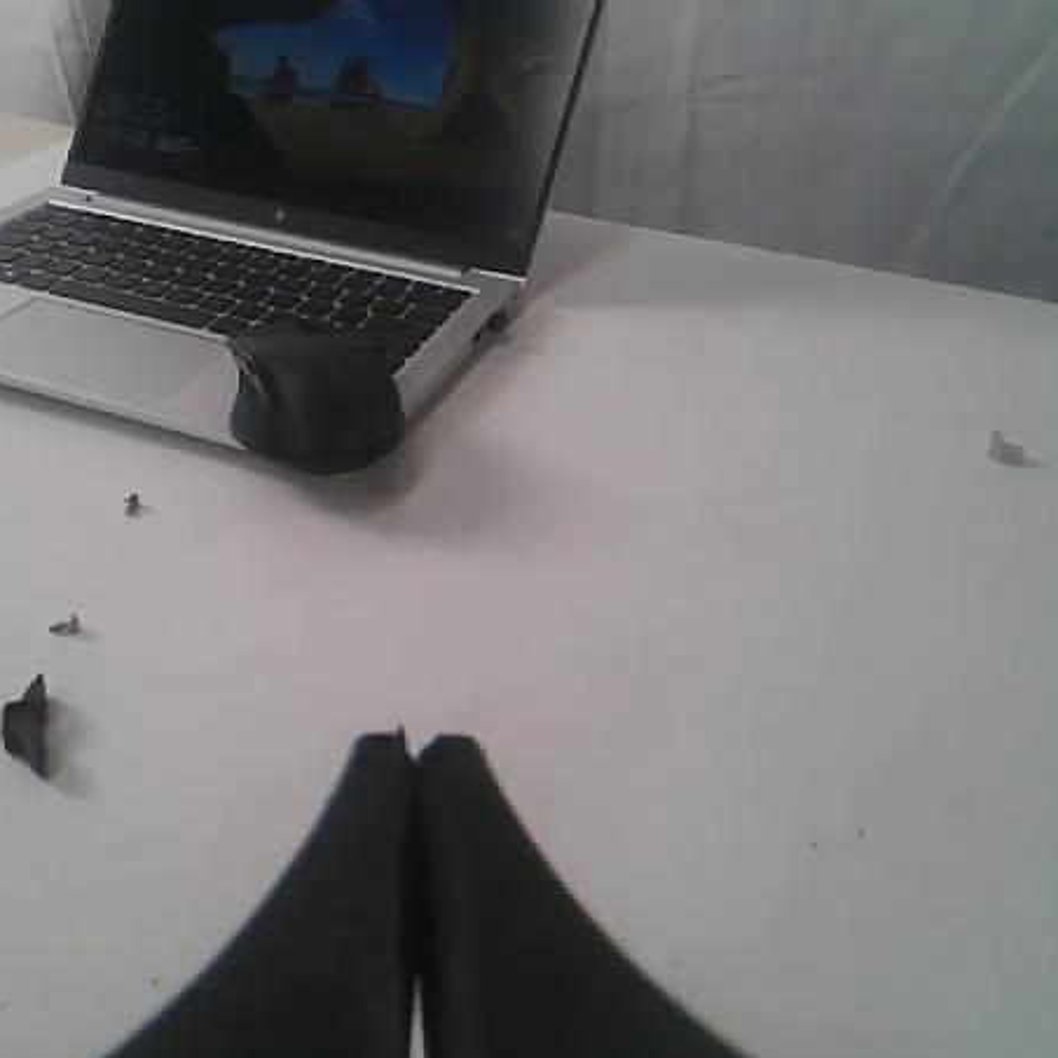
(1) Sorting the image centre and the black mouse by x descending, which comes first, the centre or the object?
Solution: the centre
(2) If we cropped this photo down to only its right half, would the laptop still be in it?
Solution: no
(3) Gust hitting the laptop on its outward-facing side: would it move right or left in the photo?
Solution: right
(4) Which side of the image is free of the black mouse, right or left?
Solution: right
